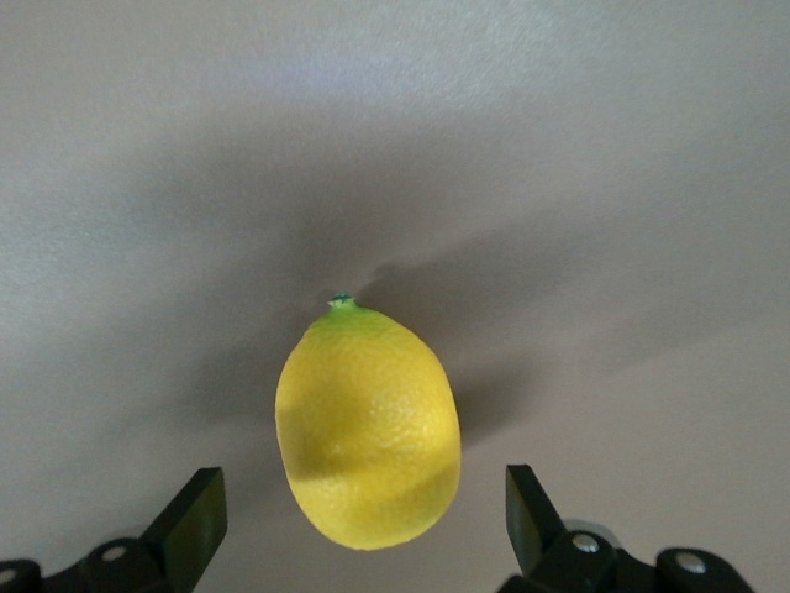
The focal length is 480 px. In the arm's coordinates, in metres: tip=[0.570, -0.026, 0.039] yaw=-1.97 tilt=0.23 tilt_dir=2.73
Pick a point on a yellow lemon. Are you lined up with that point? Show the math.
Yellow lemon: at (368, 426)
Spot straight below the gripper: (366, 472)
Gap right in the image ≈ 0.001 m
Gap up in the image ≈ 0.023 m
Image right, in the arm's axes = (cos(yaw), sin(yaw)) = (cos(-1.97), sin(-1.97)) = (-0.389, -0.921)
Image up, in the arm's axes = (-sin(yaw), cos(yaw)) = (0.921, -0.389)
Move = gap right × image right + gap up × image up = 0.001 × (-0.389, -0.921) + 0.023 × (0.921, -0.389) = (0.021, -0.010) m
Goal = tip + move = (0.570, -0.026) + (0.021, -0.010) = (0.591, -0.036) m
Length of the move = √(0.021² + (-0.010)²) = 0.023 m
Lined up (within 0.02 m)? 0.023 ≥ 0.02, so no
